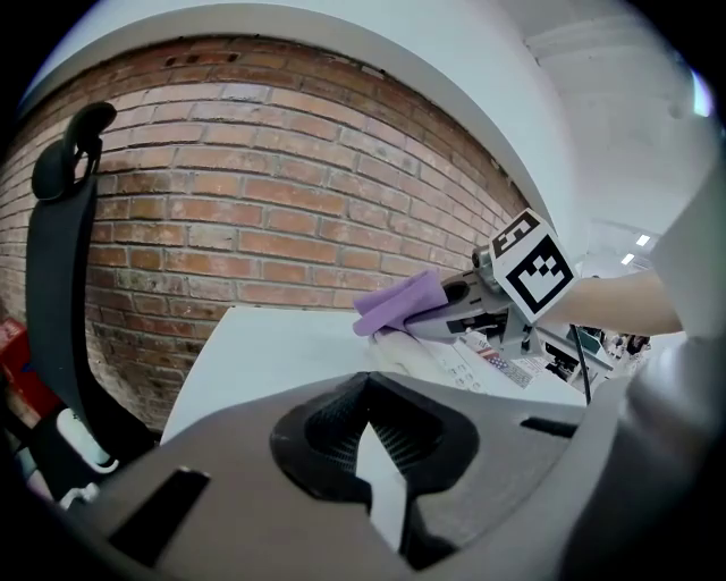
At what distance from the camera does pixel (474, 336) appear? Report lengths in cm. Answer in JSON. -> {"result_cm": 42.1}
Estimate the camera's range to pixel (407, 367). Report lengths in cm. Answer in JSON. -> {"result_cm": 19.0}
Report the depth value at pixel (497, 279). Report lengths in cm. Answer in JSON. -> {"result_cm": 12.3}
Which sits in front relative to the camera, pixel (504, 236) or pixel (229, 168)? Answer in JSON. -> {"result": "pixel (504, 236)"}
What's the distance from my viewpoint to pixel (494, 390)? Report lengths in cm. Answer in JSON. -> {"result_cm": 26.0}
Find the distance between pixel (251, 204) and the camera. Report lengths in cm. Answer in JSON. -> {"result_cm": 31.2}
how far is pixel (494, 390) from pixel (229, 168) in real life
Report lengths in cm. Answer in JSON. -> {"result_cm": 71.1}
